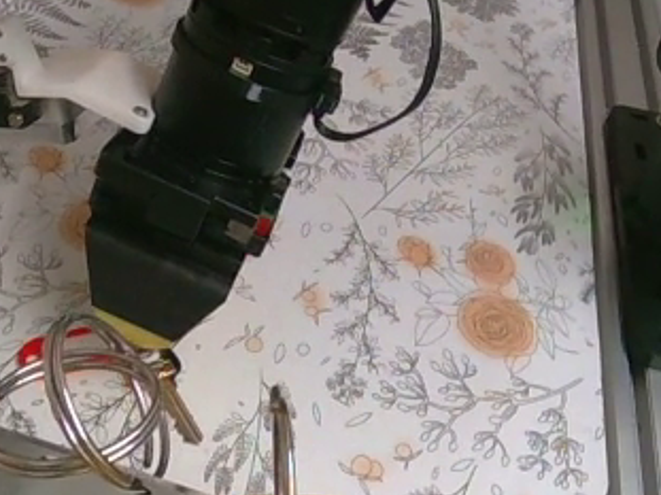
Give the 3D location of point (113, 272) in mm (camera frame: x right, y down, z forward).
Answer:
(-82, 10, 307)

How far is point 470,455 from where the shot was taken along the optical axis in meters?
0.362

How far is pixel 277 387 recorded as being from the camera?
36.6 centimetres

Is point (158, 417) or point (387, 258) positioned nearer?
point (158, 417)

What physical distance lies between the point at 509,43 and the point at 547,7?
0.224 feet

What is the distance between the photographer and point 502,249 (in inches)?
17.68

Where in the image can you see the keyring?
(281, 459)

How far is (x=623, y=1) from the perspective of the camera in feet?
2.138

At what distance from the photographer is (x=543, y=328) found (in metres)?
0.418

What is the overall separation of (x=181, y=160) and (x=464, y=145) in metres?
0.255

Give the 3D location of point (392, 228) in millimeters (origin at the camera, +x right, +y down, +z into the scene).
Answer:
(32, -10, 445)

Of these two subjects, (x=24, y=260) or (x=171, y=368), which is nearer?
(x=171, y=368)

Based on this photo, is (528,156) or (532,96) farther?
(532,96)

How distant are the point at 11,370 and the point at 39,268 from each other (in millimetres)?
57

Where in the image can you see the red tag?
(32,351)

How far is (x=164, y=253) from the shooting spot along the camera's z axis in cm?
30.0

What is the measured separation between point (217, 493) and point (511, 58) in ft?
1.228

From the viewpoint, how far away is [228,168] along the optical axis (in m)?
0.287

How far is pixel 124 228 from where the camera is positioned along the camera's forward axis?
30.0 centimetres
